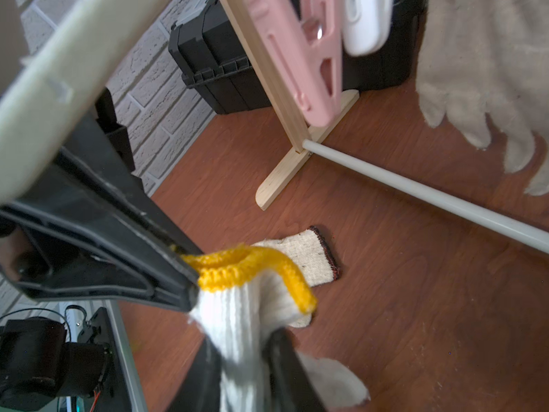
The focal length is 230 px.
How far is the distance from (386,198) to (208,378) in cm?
26.6

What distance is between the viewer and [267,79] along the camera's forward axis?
0.258 meters

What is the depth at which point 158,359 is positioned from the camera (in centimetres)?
31.1

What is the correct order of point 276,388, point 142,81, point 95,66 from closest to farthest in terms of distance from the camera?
point 95,66, point 276,388, point 142,81

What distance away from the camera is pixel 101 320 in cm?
37.8

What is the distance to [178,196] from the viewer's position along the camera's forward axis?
46.2cm

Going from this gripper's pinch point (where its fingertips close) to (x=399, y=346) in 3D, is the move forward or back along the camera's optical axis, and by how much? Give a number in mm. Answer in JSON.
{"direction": "forward", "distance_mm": 122}

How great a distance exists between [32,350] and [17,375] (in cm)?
2.4

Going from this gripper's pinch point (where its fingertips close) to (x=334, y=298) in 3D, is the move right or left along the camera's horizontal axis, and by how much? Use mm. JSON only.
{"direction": "right", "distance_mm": 72}

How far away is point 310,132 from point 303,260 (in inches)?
7.49

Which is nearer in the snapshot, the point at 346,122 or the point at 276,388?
the point at 276,388

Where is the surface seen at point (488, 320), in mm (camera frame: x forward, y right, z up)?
(206, 166, -84)

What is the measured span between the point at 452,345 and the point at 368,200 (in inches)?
5.57

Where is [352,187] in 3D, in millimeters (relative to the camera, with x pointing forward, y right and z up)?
(304, 95, 21)

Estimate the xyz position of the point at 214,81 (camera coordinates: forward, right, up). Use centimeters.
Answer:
(44.4, -12.1, 23.0)

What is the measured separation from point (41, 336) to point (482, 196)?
52.9cm

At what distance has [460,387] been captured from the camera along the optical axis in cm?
19.5

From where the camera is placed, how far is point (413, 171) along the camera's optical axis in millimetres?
281

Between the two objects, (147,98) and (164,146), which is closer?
(147,98)

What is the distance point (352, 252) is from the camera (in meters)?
0.269

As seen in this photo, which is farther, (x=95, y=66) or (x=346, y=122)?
(x=346, y=122)

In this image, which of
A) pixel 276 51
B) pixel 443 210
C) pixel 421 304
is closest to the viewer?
pixel 276 51

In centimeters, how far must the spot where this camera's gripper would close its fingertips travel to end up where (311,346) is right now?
17.6

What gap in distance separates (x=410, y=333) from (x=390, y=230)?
91mm

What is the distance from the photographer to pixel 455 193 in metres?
0.254

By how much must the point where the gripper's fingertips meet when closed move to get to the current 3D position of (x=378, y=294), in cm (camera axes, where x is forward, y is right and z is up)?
(14.6, 11.1, -3.2)

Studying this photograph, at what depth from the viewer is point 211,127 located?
53.1cm
